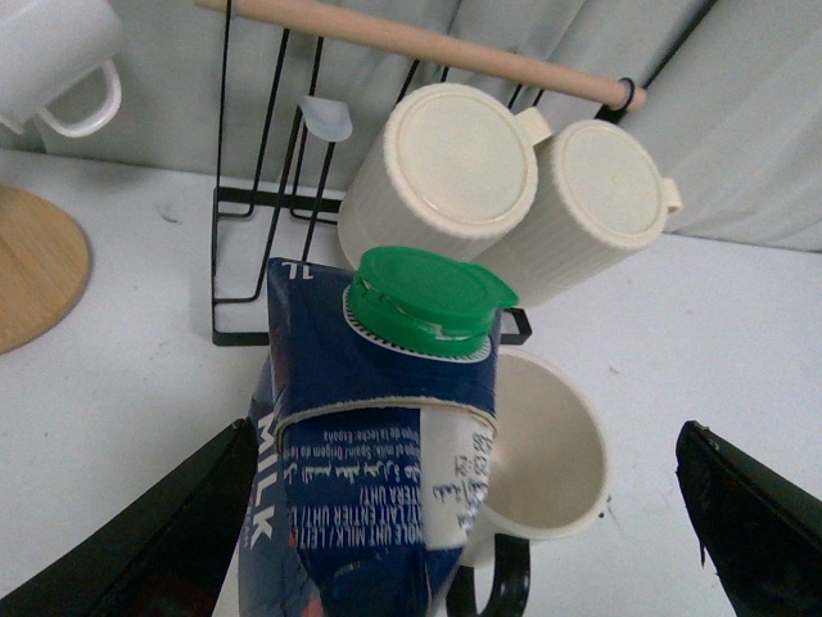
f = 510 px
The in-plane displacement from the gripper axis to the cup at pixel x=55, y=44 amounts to 15.5 cm to the left and 6.1 cm up.
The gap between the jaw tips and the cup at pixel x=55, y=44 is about 23.1 cm.
